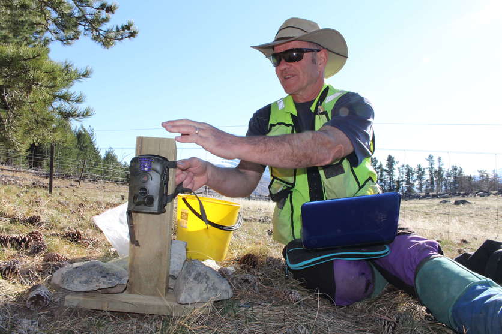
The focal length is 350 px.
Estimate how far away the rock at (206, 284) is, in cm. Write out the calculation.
Edges: (173, 290), (232, 291)
Actual size ≈ 32.9 cm
Size in the image = √((232 - 173)² + (291 - 290)²) = 59 px
Distance from the camera = focal length · actual size / size in the image = 350 · 32.9 / 59 = 195.2 cm
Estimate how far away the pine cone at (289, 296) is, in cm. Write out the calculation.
Edges: (275, 292), (301, 298)
Actual size ≈ 16.4 cm
Size in the image = √((301 - 275)² + (298 - 292)²) = 27 px
Distance from the camera = focal length · actual size / size in the image = 350 · 16.4 / 27 = 212.6 cm
